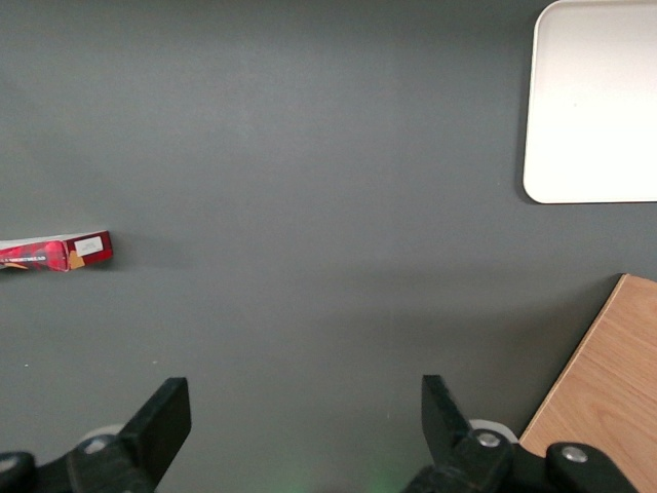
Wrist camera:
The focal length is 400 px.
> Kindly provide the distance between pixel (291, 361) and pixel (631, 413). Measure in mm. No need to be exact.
Approximately 460 mm.
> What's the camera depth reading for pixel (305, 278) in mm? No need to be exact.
I'd say 608 mm.
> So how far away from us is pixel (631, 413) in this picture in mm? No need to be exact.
Roughly 488 mm from the viewpoint.
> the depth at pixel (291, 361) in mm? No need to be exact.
Its depth is about 638 mm.
